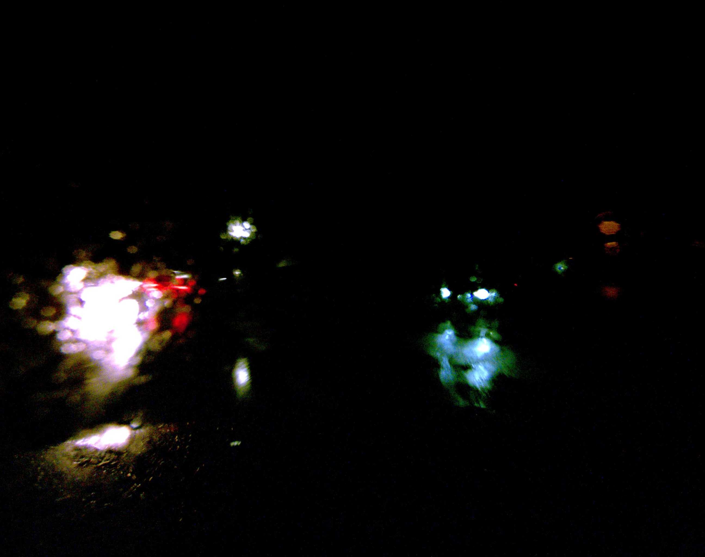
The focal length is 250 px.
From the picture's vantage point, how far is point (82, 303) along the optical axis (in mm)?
17018

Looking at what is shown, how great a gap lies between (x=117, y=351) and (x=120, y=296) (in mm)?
15922

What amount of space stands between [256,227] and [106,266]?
4649cm

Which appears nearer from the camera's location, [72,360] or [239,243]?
[72,360]

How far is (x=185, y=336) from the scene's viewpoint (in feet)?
23.8

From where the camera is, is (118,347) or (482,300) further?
(482,300)

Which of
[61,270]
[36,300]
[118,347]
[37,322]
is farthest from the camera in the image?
[61,270]

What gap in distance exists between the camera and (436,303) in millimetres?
14992

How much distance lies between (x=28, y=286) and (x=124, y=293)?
22317mm

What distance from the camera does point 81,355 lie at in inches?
218

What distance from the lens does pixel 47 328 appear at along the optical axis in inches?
336

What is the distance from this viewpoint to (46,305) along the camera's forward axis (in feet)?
52.9

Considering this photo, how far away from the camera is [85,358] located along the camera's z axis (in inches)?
207

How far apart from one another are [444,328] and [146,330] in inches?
387

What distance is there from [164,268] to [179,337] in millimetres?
35971

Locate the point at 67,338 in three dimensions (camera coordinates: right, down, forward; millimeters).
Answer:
(-8111, 1626, 7001)

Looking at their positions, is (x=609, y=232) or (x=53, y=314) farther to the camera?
(x=609, y=232)

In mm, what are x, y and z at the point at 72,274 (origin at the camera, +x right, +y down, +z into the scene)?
(-50087, -1249, 44055)

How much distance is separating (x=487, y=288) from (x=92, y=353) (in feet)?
41.1

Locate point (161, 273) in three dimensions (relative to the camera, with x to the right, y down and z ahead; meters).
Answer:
(-27.25, -1.05, 35.09)

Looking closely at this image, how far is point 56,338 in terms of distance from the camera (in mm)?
7024

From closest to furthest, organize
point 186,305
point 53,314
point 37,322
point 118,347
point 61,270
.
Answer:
point 118,347
point 37,322
point 53,314
point 186,305
point 61,270

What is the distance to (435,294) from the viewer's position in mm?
19875
